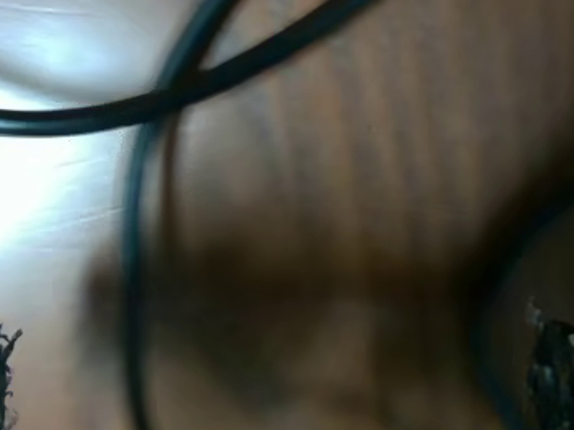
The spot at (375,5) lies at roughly 10 cm from the camera.
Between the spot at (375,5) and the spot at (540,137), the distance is 4 cm.
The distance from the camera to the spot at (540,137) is 11 cm.
